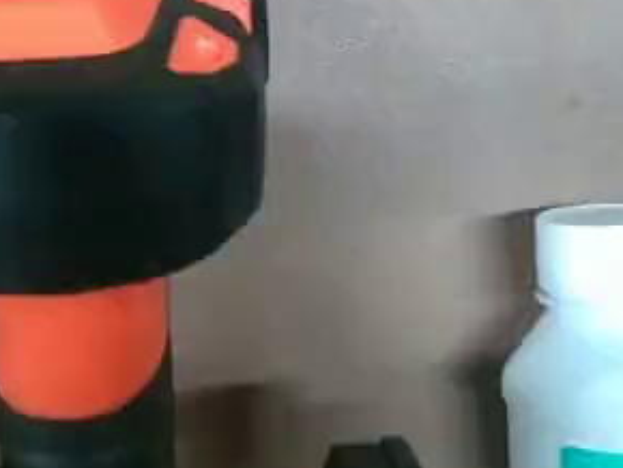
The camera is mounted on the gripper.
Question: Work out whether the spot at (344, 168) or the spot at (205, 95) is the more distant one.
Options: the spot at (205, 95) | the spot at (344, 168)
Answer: the spot at (344, 168)

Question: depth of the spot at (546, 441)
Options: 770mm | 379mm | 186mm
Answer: 186mm

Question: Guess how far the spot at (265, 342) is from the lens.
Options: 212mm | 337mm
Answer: 212mm

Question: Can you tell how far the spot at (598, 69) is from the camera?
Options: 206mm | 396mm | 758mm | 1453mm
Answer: 206mm

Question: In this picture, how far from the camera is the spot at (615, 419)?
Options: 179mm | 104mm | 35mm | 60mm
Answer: 179mm

